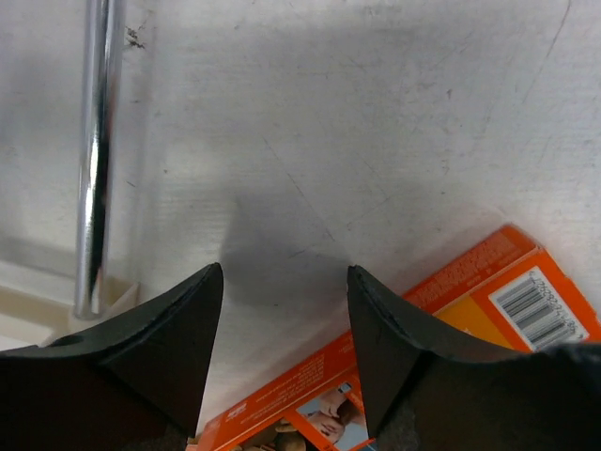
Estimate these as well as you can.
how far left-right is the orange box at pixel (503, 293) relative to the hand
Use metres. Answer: Right by 0.074m.
